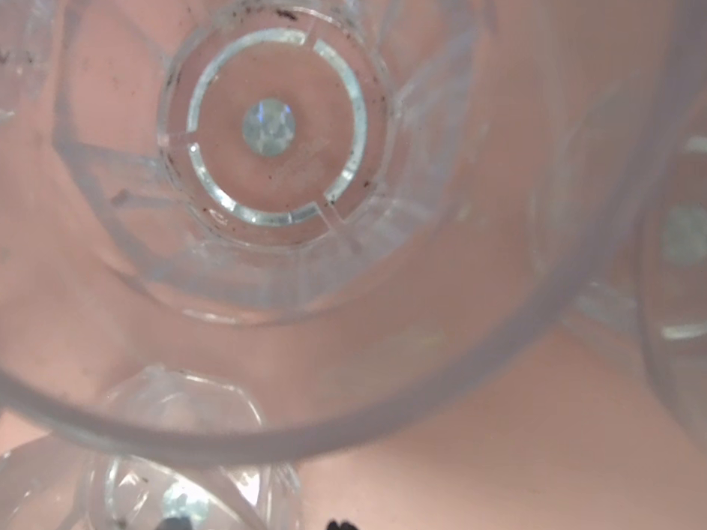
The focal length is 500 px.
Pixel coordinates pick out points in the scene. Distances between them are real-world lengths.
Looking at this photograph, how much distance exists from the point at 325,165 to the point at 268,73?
27 mm

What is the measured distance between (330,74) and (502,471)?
0.350 ft

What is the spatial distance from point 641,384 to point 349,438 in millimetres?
119

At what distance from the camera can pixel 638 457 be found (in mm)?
144

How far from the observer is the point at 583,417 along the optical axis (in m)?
0.14

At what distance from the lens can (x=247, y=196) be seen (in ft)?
0.43

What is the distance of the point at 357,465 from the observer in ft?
0.46

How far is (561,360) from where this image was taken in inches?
5.54

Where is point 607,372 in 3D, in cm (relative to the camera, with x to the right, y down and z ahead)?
(6.1, 2.5, 14.2)

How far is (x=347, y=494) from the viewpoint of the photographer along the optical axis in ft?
0.46

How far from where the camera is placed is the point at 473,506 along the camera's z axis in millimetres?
143

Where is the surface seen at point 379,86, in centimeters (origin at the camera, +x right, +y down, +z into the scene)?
(0.6, -4.2, 13.1)

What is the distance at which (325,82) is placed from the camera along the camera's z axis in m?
0.13

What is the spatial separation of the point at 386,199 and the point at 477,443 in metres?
0.07
